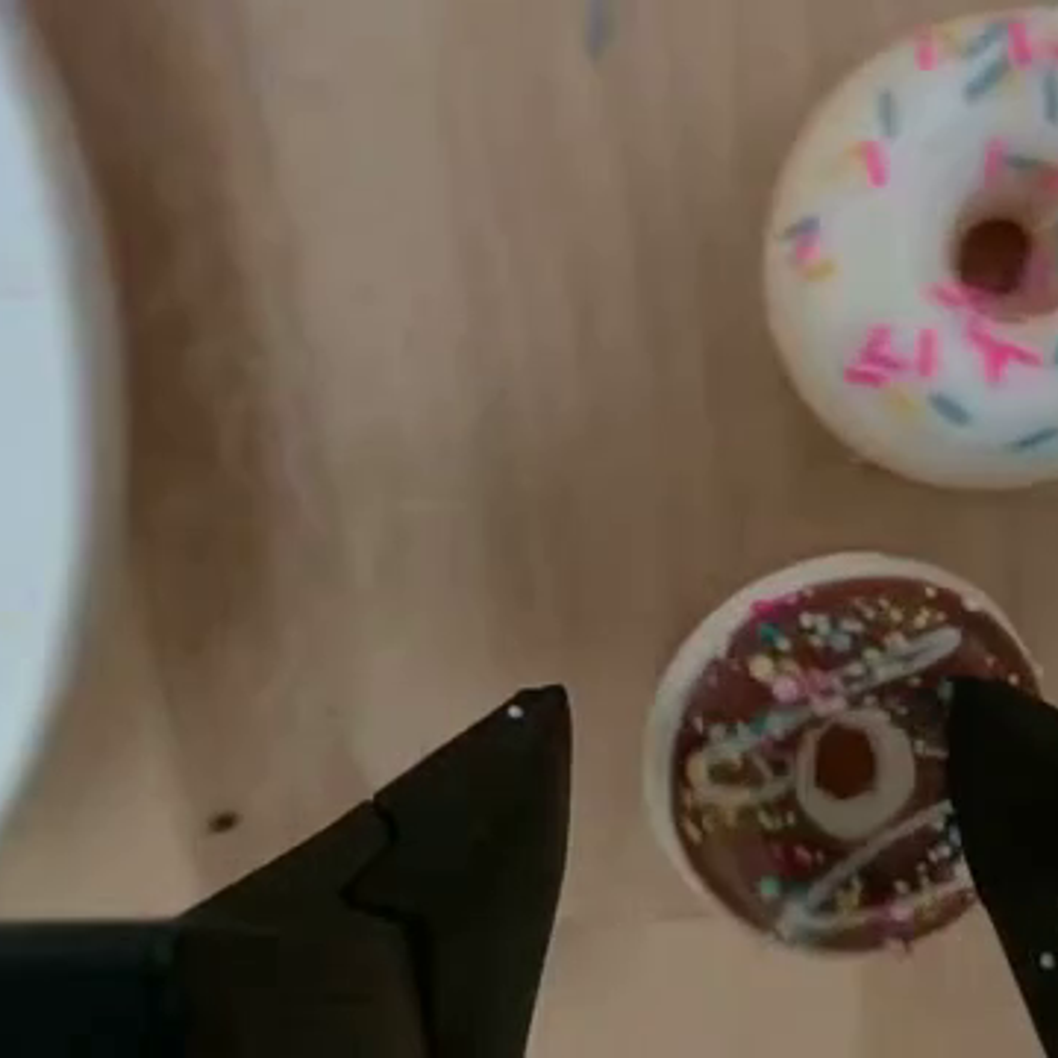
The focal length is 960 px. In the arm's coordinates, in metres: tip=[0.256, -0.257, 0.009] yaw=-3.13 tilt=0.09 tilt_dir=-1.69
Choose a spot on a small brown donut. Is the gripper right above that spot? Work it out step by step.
Small brown donut: pixel (841, 771)
Going straight down, the gripper lands at: (751, 704)
Gap right in the image ≈ 0.010 m
Gap up in the image ≈ -0.007 m
Image right, in the arm's axes = (cos(yaw), sin(yaw)) = (cos(-3.13), sin(-3.13)) = (-1.000, -0.012)
Image up, in the arm's axes = (-sin(yaw), cos(yaw)) = (0.012, -1.000)
Move = gap right × image right + gap up × image up = 0.010 × (-1.000, -0.012) + (-0.007) × (0.012, -1.000) = (-0.010, 0.007) m
Target = tip + move = (0.256, -0.257) + (-0.010, 0.007) = (0.246, -0.250) m
Length of the move = √((-0.010)² + 0.007²) = 0.012 m
Lined up (within 0.02 m)? 0.012 < 0.02, so yes
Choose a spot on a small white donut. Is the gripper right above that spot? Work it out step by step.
Small white donut: pixel (1006, 251)
Going straight down, the gripper lands at: (751, 704)
Gap right in the image ≈ 0.029 m
Gap up in the image ≈ 0.051 m
Image right, in the arm's axes = (cos(yaw), sin(yaw)) = (cos(-3.13), sin(-3.13)) = (-1.000, -0.012)
Image up, in the arm's axes = (-sin(yaw), cos(yaw)) = (0.012, -1.000)
Move = gap right × image right + gap up × image up = 0.029 × (-1.000, -0.012) + 0.051 × (0.012, -1.000) = (-0.028, -0.051) m
Target = tip + move = (0.256, -0.257) + (-0.028, -0.051) = (0.228, -0.308) m
Length of the move = √((-0.028)² + (-0.051)²) = 0.058 m
Lined up (within 0.02 m)? 0.058 ≥ 0.02, so no
